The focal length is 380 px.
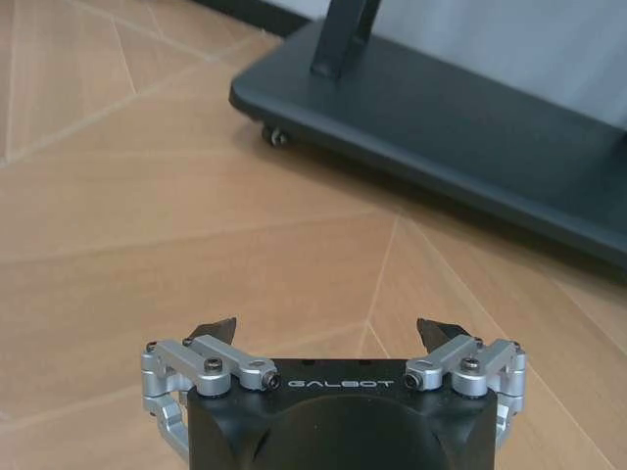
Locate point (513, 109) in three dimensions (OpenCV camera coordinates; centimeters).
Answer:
(33.8, -21.3, 62.8)

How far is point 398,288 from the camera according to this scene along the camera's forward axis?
1.308 ft

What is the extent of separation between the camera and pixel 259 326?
0.327 metres

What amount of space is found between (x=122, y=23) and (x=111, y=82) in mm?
228

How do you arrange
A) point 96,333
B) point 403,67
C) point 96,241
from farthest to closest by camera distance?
point 403,67 → point 96,241 → point 96,333

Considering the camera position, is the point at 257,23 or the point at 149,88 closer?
the point at 149,88

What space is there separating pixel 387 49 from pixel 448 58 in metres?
0.165

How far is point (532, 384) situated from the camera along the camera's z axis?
14.00 inches

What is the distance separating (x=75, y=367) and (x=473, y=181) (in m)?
0.415

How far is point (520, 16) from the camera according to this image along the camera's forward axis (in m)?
0.677

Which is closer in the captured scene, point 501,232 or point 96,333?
point 96,333

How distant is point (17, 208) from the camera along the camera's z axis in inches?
13.81

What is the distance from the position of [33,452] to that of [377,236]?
13.95 inches

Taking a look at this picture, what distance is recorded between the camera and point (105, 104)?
503 millimetres

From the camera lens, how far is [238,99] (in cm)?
43.7

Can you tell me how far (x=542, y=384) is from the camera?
0.359 metres

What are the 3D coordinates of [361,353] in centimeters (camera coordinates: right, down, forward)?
(4.5, 10.2, 33.3)

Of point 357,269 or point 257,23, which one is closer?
point 357,269

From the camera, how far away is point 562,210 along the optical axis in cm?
43.3

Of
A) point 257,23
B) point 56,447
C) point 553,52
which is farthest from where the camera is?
point 257,23

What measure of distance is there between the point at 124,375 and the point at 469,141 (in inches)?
18.29

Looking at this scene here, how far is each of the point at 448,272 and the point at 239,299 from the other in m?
0.240

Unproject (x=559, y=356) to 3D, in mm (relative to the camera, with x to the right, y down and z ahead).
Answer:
(256, 122, 389)
